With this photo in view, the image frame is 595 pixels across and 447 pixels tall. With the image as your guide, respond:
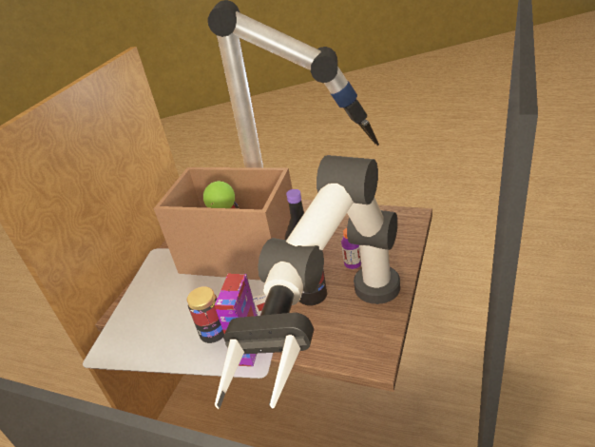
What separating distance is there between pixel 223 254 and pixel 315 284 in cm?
45.7

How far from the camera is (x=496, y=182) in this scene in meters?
2.556

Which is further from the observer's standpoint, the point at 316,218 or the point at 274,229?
the point at 274,229

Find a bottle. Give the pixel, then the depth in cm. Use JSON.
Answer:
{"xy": [351, 253], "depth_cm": 127.1}

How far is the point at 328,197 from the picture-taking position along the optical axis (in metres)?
0.894

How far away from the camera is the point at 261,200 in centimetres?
139.7

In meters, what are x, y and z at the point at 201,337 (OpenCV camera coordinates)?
(-0.219, 0.260, 1.154)

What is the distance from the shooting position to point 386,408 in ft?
5.382

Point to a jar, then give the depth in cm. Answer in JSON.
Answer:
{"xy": [205, 314], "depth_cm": 110.4}

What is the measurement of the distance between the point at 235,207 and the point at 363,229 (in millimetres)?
457

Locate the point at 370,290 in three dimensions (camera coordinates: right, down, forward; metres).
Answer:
(0.169, 0.156, 1.181)

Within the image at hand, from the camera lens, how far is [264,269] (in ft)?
2.880

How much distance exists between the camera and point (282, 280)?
827mm

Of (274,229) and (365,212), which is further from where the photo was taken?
(274,229)

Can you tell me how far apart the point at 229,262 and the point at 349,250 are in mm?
309

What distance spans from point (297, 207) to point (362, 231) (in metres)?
0.148

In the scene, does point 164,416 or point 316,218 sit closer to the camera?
point 316,218

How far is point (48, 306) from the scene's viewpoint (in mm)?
2288

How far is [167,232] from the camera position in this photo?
1.297m
